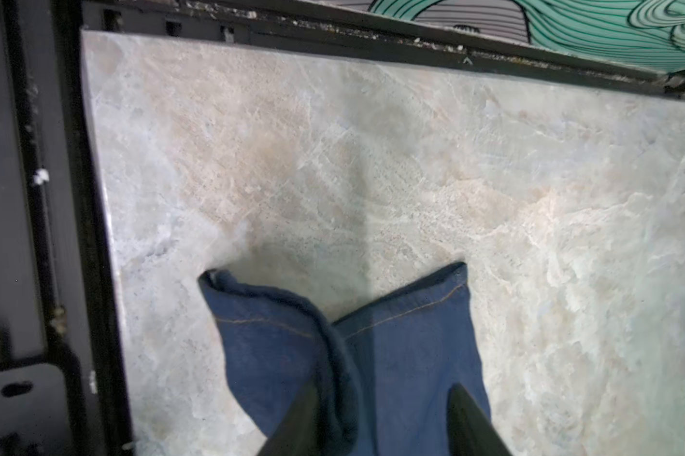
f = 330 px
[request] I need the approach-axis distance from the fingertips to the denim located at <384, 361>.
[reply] Approximately 11.0 cm.
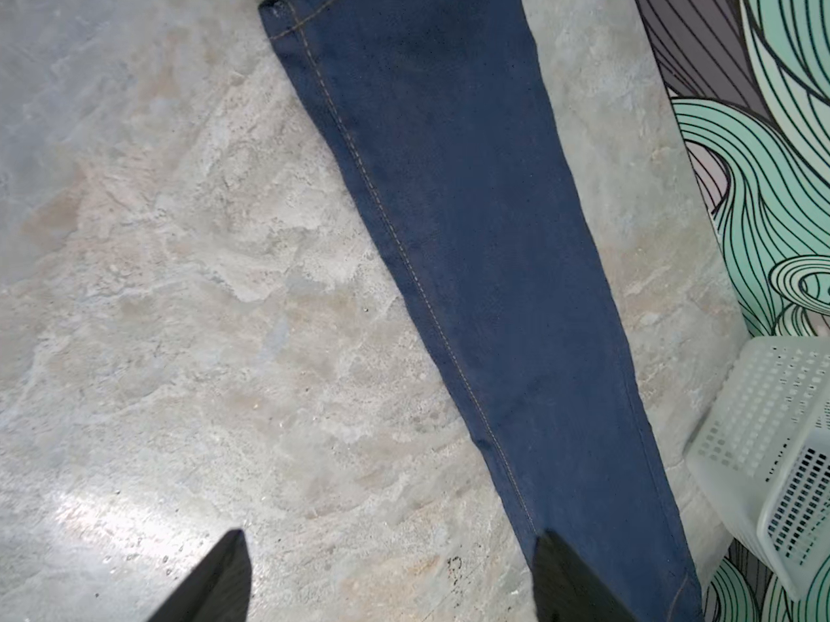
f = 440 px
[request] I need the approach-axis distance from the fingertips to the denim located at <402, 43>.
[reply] Approximately 22.2 cm.
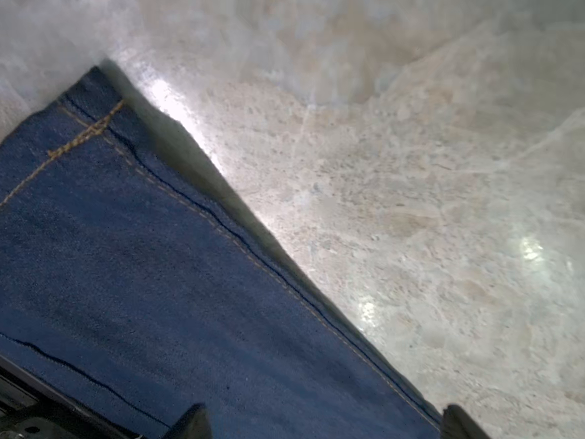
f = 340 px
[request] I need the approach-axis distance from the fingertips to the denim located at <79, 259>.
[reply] Approximately 7.1 cm.
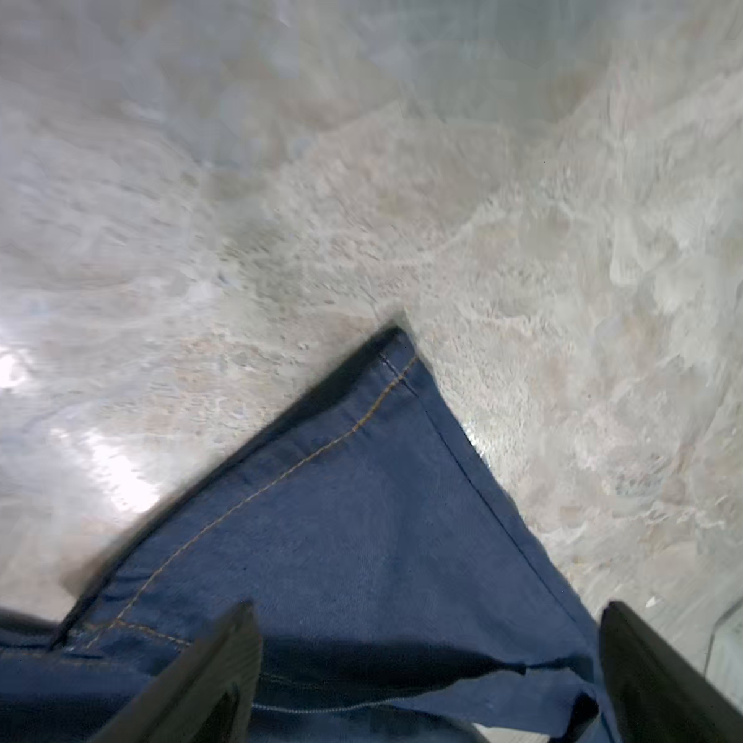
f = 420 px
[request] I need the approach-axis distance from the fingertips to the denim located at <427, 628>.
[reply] Approximately 10.3 cm.
